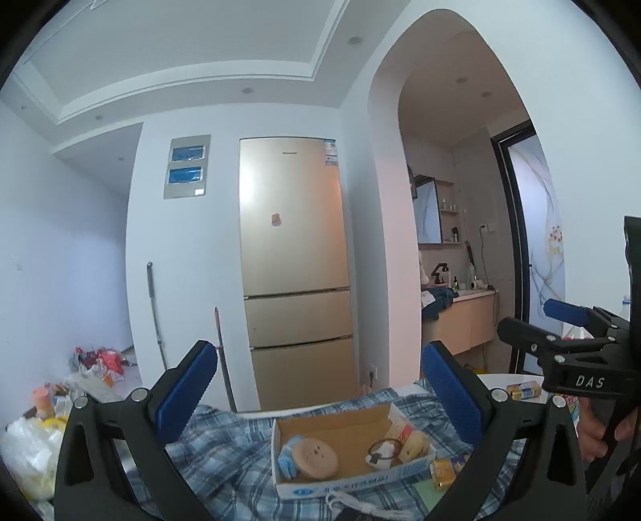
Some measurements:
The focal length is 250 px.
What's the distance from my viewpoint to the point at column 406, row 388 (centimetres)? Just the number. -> 57.7
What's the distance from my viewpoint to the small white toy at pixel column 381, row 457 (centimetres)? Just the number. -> 29.6
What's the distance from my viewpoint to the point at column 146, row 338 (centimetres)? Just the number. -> 139.3
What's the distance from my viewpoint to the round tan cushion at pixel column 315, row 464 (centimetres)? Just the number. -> 28.4
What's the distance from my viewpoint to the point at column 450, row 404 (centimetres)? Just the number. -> 7.4
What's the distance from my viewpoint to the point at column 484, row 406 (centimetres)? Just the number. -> 5.8
